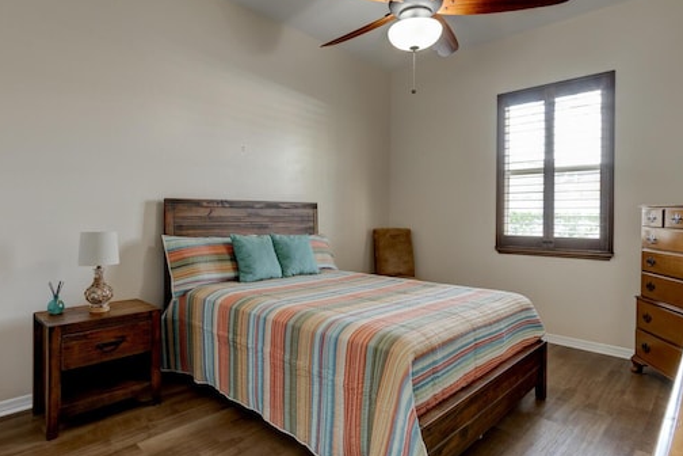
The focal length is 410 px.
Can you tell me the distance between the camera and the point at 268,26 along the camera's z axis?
3634 mm

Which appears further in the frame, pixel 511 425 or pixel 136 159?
pixel 136 159

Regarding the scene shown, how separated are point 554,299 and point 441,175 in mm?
1632

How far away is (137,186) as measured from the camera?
2.83 meters

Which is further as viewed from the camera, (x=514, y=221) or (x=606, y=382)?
(x=514, y=221)

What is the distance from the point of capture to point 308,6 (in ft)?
11.2

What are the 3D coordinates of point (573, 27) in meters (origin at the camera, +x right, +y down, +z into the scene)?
(2.04, -1.77, 3.68)

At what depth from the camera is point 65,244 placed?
97.9 inches

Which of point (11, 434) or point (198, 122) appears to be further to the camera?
point (198, 122)

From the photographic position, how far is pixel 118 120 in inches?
107

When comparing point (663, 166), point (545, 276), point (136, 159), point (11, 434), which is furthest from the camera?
point (545, 276)

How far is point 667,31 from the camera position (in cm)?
328

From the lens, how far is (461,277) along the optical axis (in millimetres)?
4453

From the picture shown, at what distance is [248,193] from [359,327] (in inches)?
81.7

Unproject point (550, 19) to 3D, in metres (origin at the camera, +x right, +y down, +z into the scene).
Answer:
(1.86, -1.86, 3.71)

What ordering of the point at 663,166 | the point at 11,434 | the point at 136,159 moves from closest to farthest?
the point at 11,434, the point at 136,159, the point at 663,166

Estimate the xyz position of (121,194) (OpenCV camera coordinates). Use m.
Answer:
(-1.52, -0.23, 2.74)

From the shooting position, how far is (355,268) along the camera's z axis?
467 cm

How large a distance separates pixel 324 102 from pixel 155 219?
216 centimetres

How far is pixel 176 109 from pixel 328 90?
1.77 meters

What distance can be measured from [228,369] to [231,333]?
225mm

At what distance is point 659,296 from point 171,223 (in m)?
3.50

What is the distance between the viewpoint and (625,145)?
137 inches
